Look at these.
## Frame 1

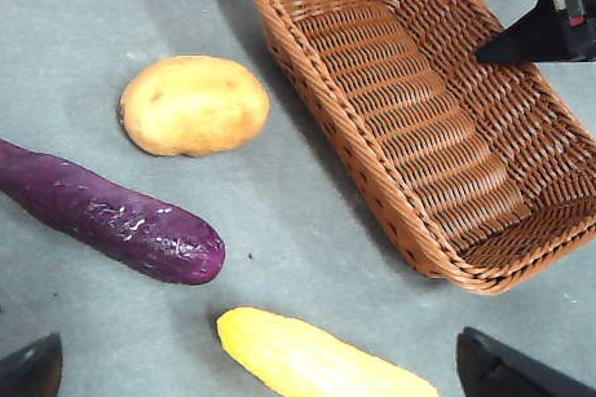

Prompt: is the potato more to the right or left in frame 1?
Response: Left

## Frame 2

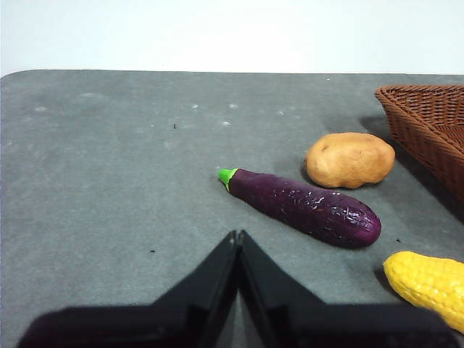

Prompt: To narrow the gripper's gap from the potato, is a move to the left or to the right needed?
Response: Right

